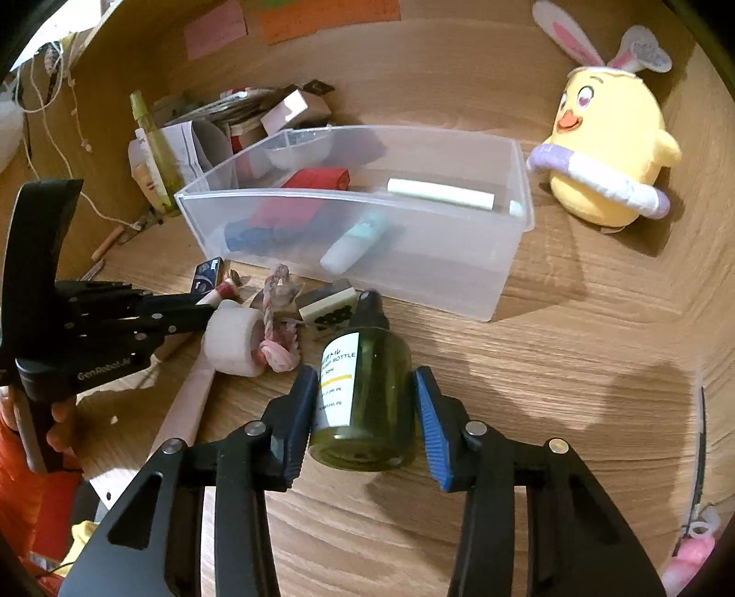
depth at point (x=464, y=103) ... 28.4 cm.
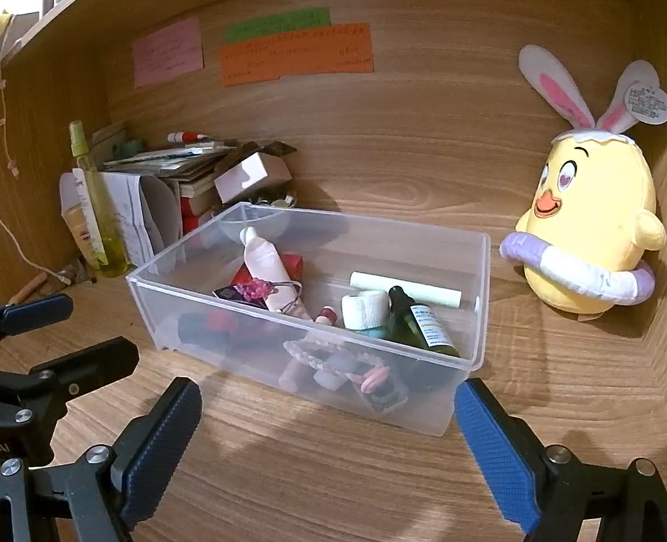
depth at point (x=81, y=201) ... 35.5 cm.
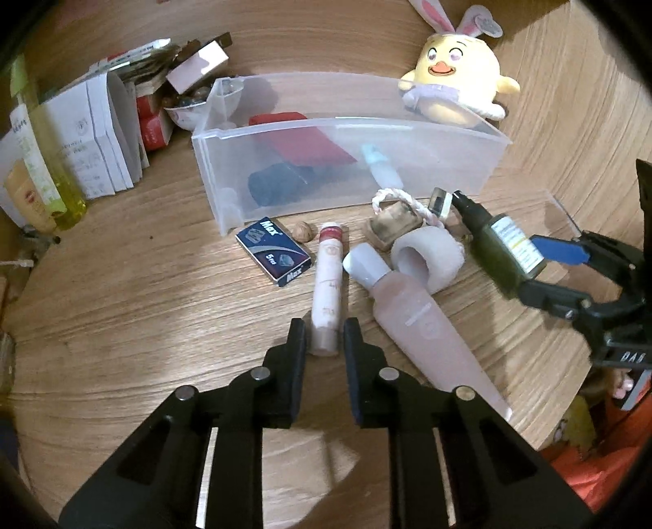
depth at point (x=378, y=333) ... 13.4 cm.
